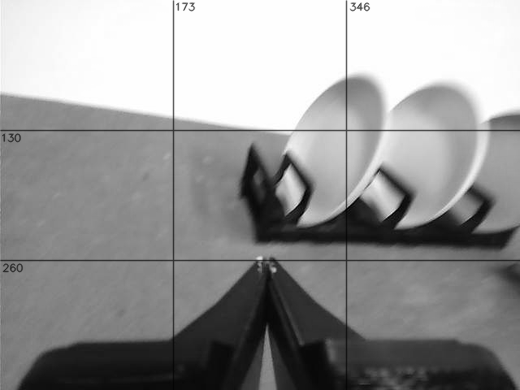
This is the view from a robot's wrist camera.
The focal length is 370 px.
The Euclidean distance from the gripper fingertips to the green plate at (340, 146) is 14.8 in.
